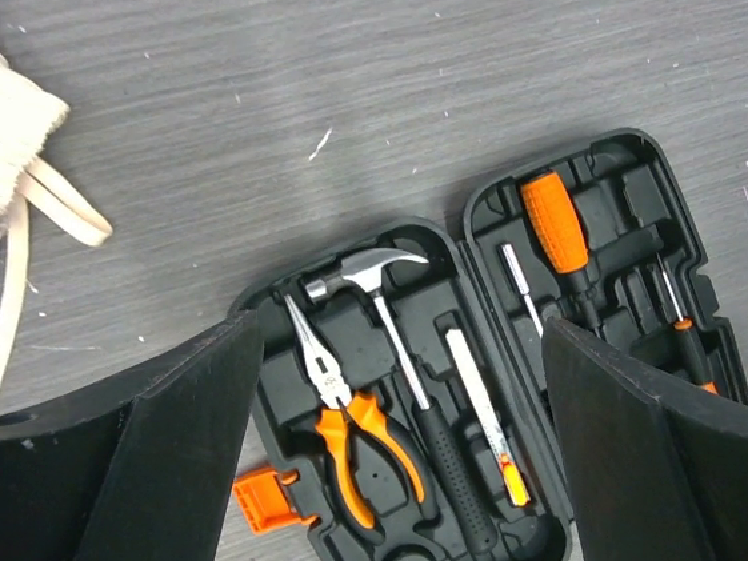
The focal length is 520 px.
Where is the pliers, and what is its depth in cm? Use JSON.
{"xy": [320, 363], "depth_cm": 30.8}
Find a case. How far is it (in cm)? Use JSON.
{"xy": [619, 181], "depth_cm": 34.1}
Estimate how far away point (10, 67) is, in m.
0.292
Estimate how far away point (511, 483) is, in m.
0.332
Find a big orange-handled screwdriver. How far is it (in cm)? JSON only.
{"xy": [551, 212], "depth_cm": 32.4}
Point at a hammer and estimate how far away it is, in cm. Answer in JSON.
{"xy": [359, 269], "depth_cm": 31.0}
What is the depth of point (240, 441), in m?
0.132
